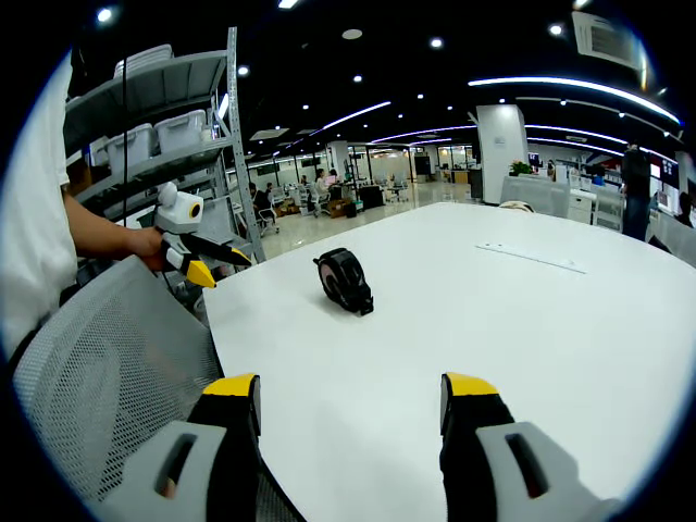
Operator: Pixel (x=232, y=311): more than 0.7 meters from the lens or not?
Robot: No
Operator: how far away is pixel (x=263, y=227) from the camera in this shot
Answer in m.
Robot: Around 4.455 meters
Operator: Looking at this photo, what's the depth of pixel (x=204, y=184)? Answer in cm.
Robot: Around 200.8 centimeters
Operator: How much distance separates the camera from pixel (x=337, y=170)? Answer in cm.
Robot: Around 553.9 centimeters
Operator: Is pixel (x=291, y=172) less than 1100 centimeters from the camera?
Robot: Yes
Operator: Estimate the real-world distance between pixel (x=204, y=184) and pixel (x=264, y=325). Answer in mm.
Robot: Around 2426 millimeters
